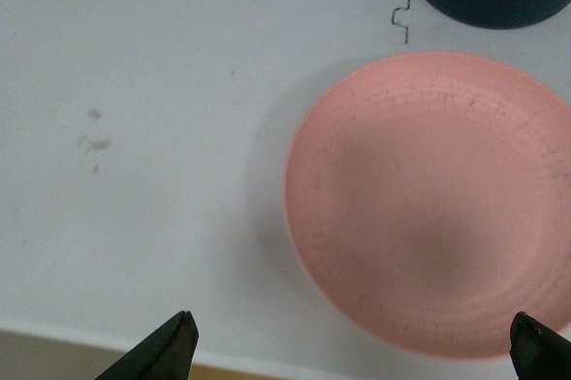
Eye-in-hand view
[request] 10 cm forward along the gripper axis — would that still leave it short of the round pink matte plastic plate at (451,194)? Return a boolean.
[reply] True
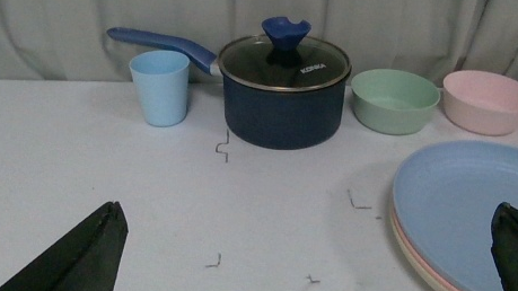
[request] 50 cm forward along the gripper axis — would that still leave it short of the light blue plate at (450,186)? Return a boolean.
[reply] False
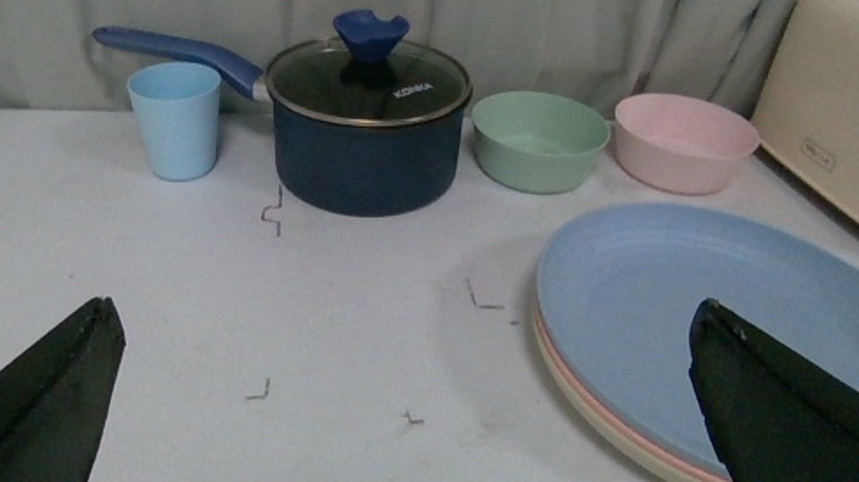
[request] 12 cm forward along the gripper axis — would that still leave it short of the light blue plate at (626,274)? Return a boolean.
[reply] True
